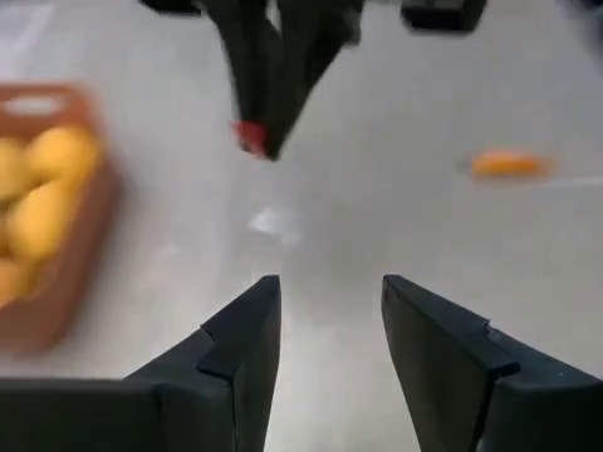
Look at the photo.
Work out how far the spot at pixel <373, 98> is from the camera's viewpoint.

39.6 centimeters

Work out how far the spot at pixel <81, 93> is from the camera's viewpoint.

30.6 centimeters

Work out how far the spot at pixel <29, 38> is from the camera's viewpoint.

48.9 centimeters

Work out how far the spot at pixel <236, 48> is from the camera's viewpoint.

19.8 centimeters

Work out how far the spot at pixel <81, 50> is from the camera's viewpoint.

46.9 centimeters

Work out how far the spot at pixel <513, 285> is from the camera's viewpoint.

28.8 centimeters

